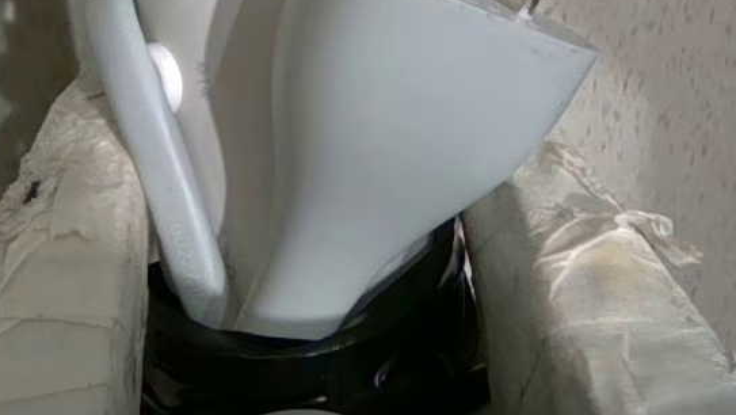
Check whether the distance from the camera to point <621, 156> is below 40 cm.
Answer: Yes
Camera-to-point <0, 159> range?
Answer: 17 cm
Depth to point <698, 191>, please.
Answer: 31 cm
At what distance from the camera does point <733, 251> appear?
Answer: 33 cm
